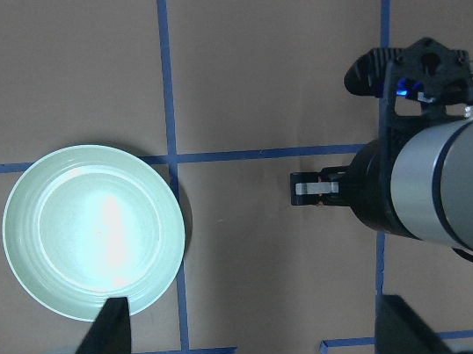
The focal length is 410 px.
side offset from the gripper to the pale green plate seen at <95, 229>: 161 mm left
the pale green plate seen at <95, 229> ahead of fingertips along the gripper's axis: 298 mm
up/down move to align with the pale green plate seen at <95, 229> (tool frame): 48 mm down
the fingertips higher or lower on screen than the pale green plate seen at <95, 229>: lower
